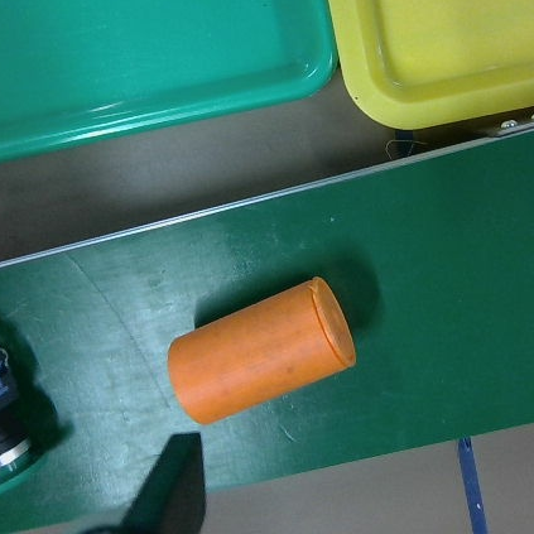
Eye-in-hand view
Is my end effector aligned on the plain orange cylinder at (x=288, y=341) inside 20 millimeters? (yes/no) no
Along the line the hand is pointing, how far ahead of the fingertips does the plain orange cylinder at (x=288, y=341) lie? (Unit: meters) Around 0.106 meters to go.
